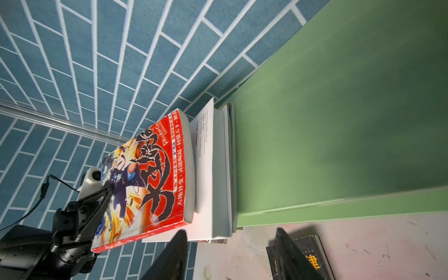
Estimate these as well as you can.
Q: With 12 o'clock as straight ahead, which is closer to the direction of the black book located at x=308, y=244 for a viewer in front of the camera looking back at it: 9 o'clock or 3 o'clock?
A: 9 o'clock
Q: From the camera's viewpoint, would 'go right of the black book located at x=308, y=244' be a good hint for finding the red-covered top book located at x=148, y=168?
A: no
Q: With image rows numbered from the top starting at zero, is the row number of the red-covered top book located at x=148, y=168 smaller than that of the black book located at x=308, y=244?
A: yes
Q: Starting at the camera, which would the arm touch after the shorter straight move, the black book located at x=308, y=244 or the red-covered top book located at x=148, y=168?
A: the red-covered top book
